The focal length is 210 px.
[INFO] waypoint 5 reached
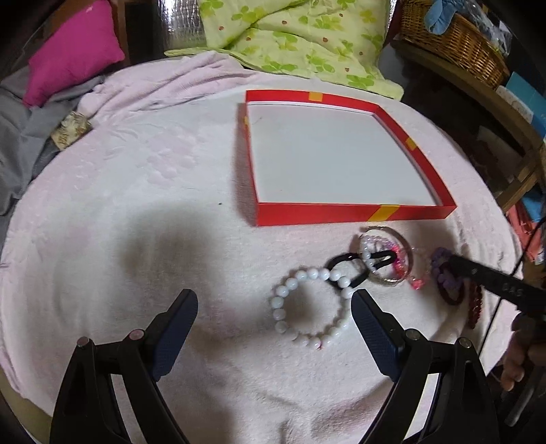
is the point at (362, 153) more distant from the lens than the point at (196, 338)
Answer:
Yes
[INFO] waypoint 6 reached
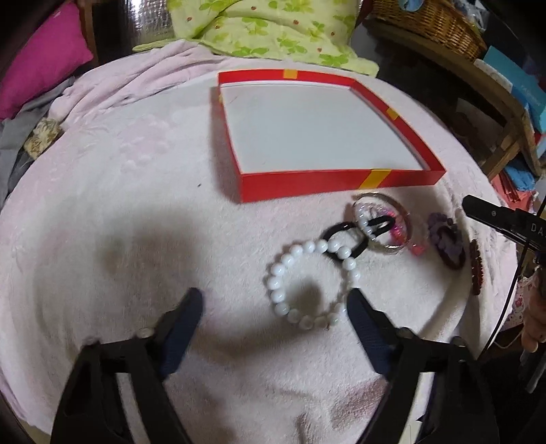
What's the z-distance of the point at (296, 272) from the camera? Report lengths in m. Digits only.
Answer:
0.148
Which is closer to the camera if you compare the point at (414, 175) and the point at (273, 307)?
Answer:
point at (273, 307)
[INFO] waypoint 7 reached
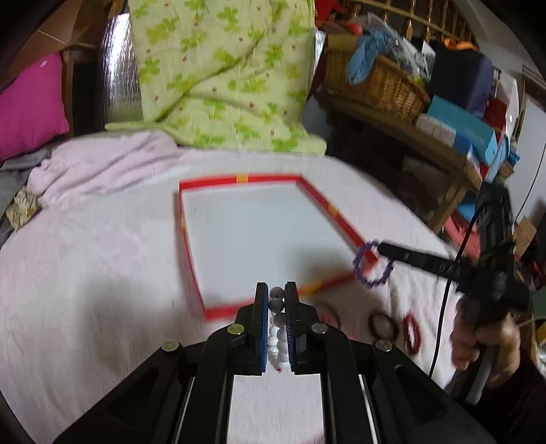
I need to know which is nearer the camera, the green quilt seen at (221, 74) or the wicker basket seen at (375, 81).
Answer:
wicker basket
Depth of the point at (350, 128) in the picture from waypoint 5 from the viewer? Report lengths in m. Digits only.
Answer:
0.296
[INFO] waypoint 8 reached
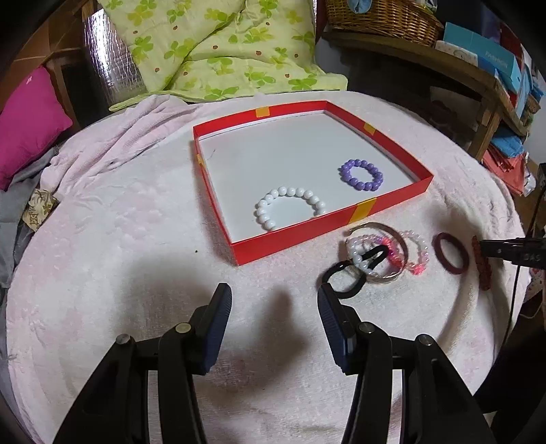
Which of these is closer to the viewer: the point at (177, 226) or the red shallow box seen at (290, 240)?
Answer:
red shallow box seen at (290, 240)
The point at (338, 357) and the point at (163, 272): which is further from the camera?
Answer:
point at (163, 272)
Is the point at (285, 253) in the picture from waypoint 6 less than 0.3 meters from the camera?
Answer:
Yes
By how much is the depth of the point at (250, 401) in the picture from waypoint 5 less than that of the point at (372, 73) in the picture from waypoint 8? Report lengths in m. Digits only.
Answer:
0.649
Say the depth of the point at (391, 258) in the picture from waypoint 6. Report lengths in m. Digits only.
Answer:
0.160
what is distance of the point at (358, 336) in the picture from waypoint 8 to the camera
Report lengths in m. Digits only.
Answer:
0.072
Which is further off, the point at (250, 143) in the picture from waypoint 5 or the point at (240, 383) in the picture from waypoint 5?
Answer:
point at (250, 143) in the picture from waypoint 5
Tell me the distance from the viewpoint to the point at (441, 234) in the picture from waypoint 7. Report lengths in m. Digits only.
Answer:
0.863
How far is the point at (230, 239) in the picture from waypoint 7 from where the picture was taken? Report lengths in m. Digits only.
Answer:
0.304
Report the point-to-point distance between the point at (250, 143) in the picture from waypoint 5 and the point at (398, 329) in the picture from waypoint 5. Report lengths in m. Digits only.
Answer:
0.251
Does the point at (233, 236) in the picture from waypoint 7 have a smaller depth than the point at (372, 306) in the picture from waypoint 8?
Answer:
No
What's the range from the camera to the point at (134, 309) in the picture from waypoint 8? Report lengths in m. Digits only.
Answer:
0.151
